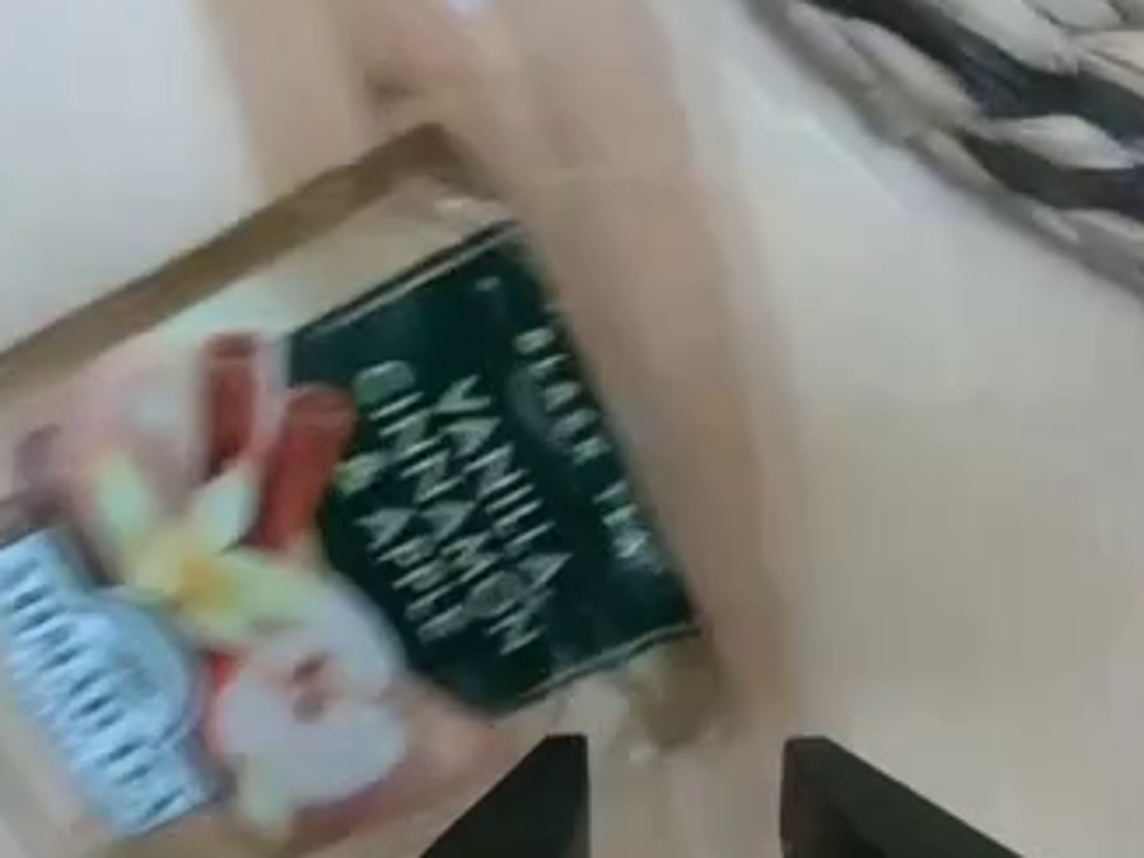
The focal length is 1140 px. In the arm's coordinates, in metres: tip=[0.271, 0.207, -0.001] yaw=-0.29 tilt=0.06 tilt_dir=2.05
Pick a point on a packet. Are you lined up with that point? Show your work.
Packet: at (250, 541)
Where the gripper would land: (682, 710)
Offset right in the image: about -0.044 m
Offset up in the image: about 0.018 m
Image right, in the arm's axes = (cos(yaw), sin(yaw)) = (cos(-0.29), sin(-0.29)) = (0.958, -0.286)
Image up, in the arm's axes = (-sin(yaw), cos(yaw)) = (0.286, 0.958)
Move = offset right * image right + offset up * image up = -0.044 * (0.958, -0.286) + 0.018 * (0.286, 0.958) = (-0.037, 0.030) m
Target = tip + move = (0.271, 0.207) + (-0.037, 0.030) = (0.234, 0.237) m
Length of the move = sqrt((-0.037)^2 + 0.030^2) = 0.048 m
Lined up (within 0.02 m)? 0.048 >= 0.02, so no
